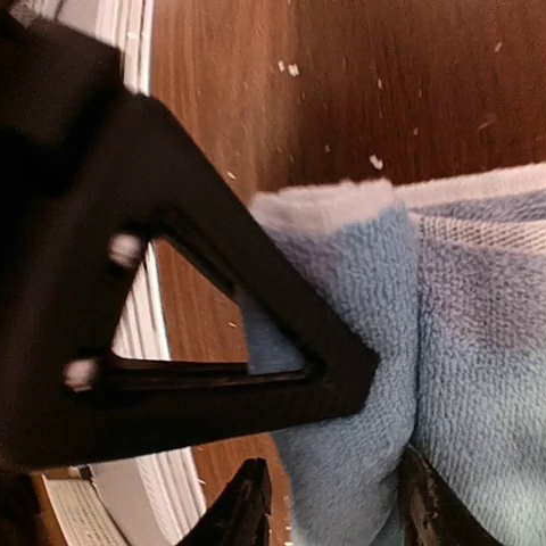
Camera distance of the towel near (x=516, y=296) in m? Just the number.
0.083

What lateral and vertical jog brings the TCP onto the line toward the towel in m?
0.042 to the right, 0.048 up

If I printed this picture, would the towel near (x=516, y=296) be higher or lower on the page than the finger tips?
higher

